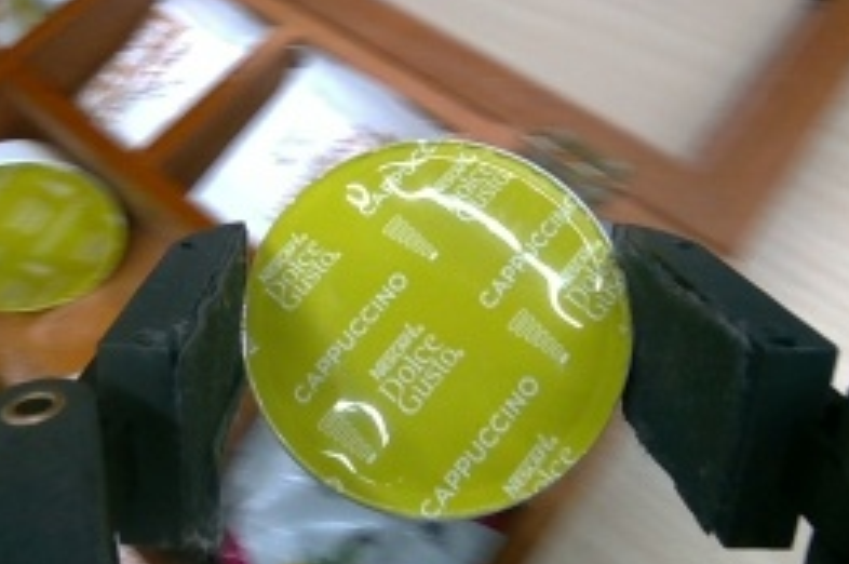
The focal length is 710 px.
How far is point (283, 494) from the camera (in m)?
0.152
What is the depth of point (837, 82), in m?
0.189
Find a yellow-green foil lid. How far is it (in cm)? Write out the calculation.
Location: (439, 332)
Endpoints: (247, 329), (630, 329)
Apparent span = 630 - 247 = 383 px
Physical span ≈ 4.5 cm
Distance = focal length · physical span / apparent span = 710 · 4.5 / 383 = 8.3 cm
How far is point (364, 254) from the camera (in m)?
0.084
